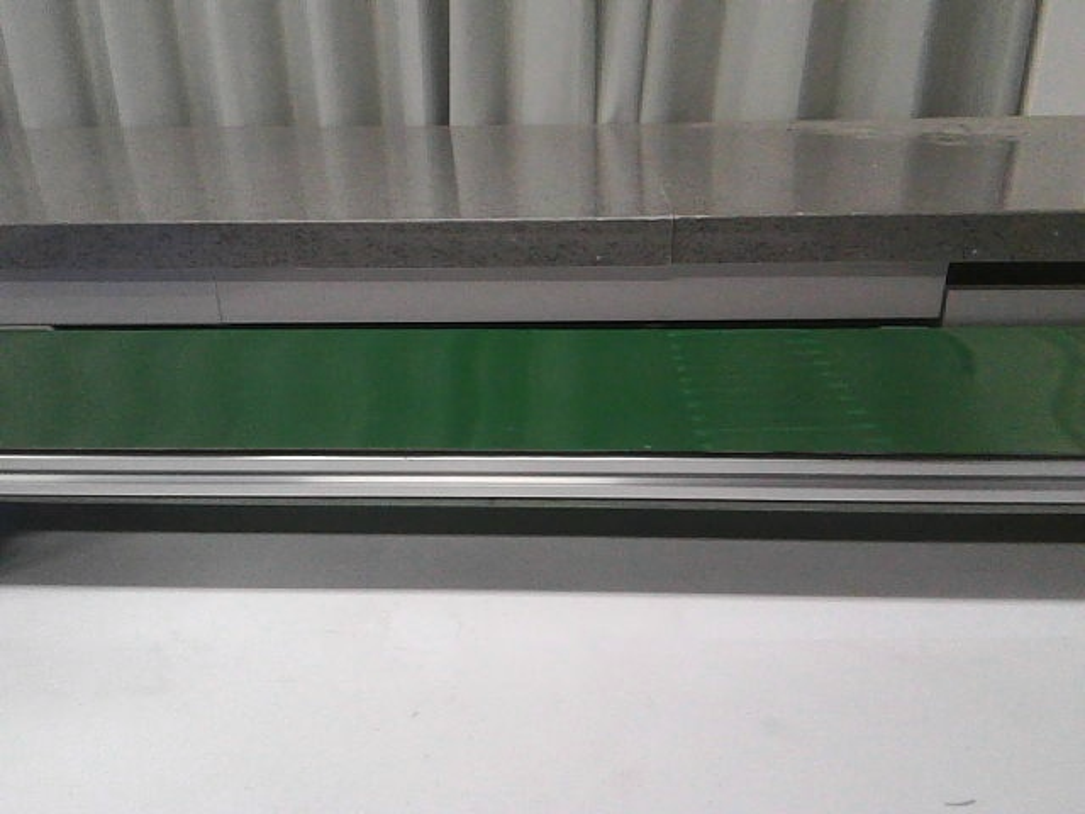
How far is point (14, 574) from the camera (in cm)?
39.7
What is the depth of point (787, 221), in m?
0.64
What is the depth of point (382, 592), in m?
0.38
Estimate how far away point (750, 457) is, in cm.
35.2
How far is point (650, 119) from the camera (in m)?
1.21
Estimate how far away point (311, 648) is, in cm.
34.6
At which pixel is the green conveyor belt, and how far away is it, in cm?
(867, 390), 40.4 cm
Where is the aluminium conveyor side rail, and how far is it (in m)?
(428, 479), 0.367 m
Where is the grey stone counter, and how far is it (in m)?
(1009, 190), 1.198 m
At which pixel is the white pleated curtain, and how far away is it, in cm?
(65, 63), 127.2 cm
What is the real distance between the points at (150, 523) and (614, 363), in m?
0.26
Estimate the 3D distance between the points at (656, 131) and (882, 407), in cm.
92.3
